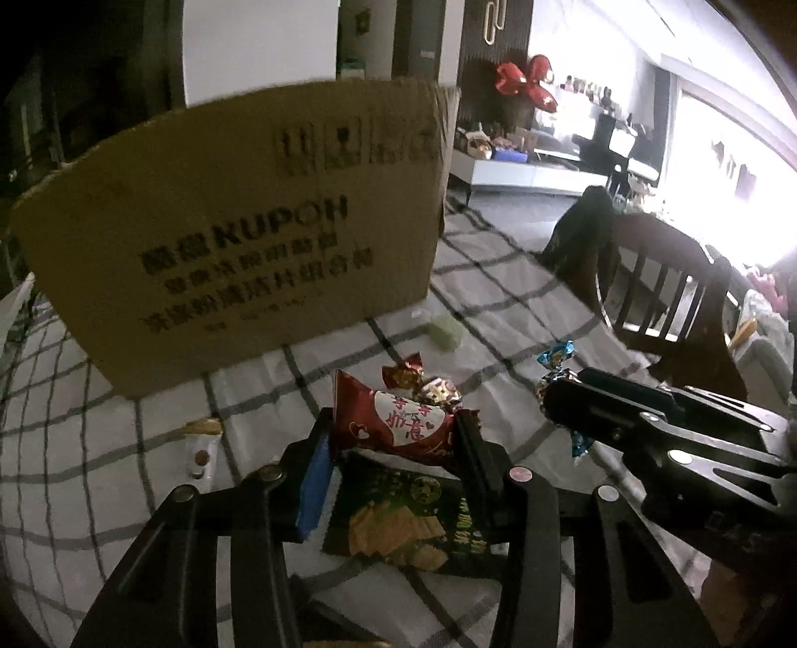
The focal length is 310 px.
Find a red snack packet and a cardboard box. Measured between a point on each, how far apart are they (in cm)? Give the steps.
Red snack packet: at (372, 419), depth ~ 11.0 cm
Cardboard box: at (222, 233), depth ~ 11.6 cm
Difference in the image plane ~ 10.3 cm
Depth difference = 11.6 - 11.0 = 0.6 cm
Straight-line distance = sqrt(difference in the image plane**2 + depth difference**2) = sqrt(10.3**2 + 0.6**2) = 10.3 cm
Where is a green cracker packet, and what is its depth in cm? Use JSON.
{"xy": [402, 518], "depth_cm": 11.9}
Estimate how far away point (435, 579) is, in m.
0.11
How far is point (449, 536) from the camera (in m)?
0.11
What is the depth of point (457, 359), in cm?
19.5
